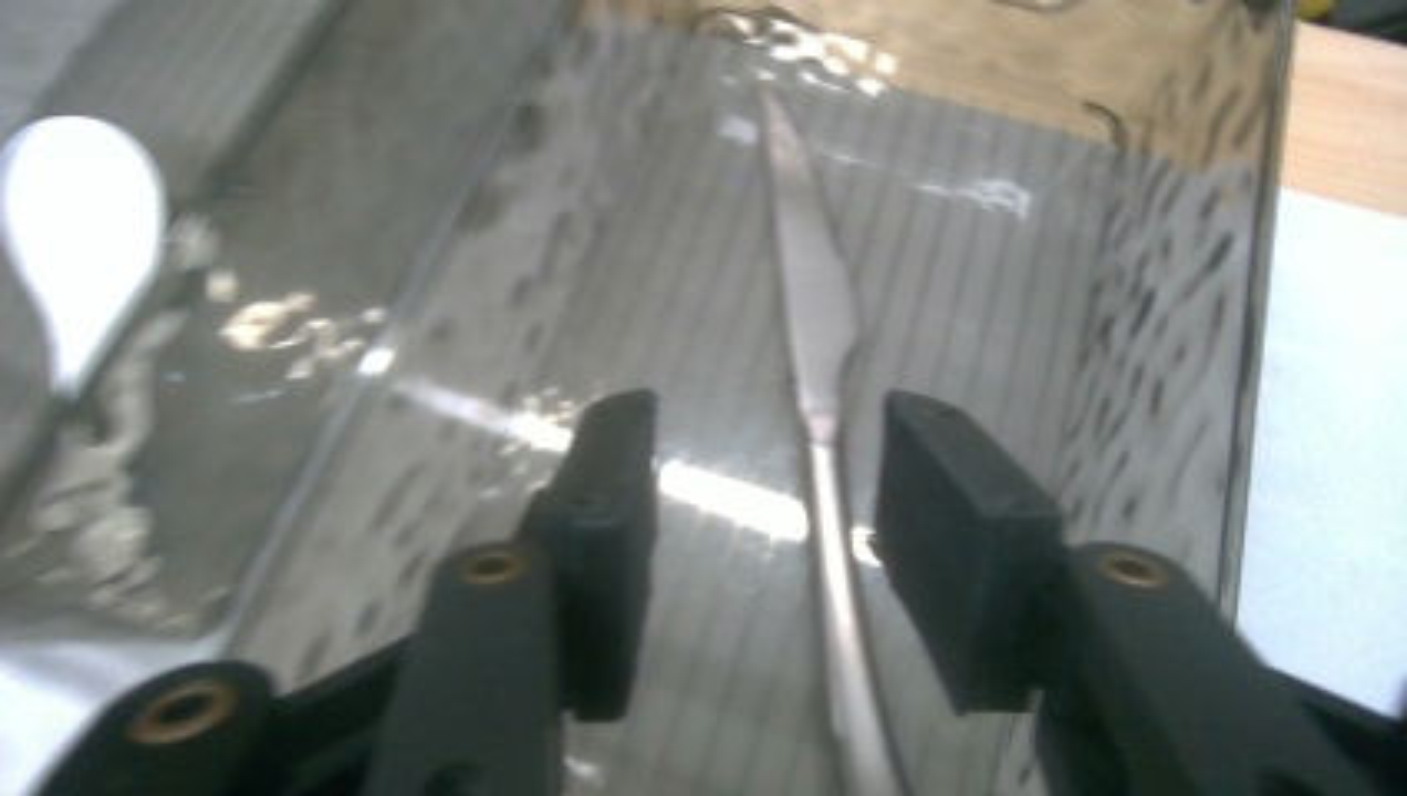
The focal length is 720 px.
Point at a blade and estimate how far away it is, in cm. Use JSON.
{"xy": [824, 326], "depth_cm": 21.4}
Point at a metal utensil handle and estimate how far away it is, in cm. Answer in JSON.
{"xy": [841, 605], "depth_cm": 18.8}
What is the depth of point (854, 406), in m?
0.21
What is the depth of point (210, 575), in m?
0.18
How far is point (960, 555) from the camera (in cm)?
7.6
